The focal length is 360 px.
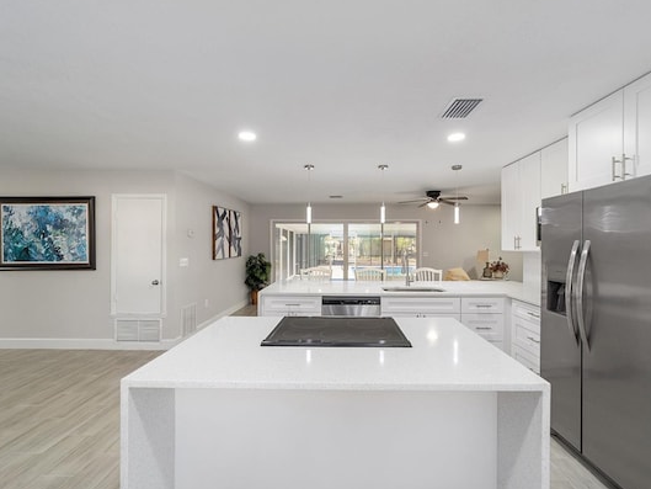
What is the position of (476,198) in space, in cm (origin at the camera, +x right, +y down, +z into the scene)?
(313, -93, 719)

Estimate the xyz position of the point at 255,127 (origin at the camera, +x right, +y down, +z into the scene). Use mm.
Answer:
(-566, -954, 2957)

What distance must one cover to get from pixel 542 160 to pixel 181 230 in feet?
14.5

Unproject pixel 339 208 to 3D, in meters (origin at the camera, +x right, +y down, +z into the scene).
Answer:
(0.33, -0.82, 8.25)

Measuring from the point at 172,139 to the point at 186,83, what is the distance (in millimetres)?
1303

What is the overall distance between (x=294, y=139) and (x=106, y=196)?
2.98m

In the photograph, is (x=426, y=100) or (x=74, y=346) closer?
(x=426, y=100)

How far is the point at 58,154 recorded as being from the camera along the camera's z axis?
13.0 feet

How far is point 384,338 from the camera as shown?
1.72 m

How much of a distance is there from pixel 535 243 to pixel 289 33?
317 cm

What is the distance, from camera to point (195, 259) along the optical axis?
5.39 meters

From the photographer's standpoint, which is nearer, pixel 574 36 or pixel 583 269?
pixel 574 36

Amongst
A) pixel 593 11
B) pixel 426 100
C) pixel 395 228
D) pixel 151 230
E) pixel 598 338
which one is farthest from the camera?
pixel 395 228

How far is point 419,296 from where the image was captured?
3.71 metres

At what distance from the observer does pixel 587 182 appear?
240cm

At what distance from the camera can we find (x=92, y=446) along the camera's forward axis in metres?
2.50

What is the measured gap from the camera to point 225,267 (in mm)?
6731

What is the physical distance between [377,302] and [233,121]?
2.21 m

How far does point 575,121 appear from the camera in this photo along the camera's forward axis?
8.25 feet

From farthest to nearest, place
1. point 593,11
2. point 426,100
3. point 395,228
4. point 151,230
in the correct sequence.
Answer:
1. point 395,228
2. point 151,230
3. point 426,100
4. point 593,11

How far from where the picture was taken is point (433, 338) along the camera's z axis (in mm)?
1774

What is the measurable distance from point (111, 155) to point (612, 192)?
14.7 feet

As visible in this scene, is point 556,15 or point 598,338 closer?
point 556,15
